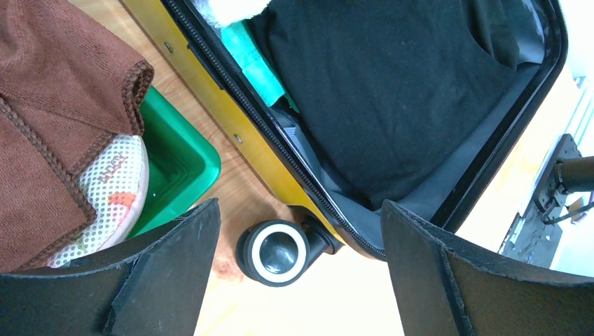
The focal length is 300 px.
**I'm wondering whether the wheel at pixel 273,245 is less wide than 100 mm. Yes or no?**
Yes.

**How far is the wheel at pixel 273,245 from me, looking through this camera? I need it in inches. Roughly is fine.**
10 in.

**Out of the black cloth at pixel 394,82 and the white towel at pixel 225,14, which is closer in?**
The white towel.

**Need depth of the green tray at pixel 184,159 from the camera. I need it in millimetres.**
226 mm.

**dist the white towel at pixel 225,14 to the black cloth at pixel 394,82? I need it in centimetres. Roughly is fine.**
18 cm.

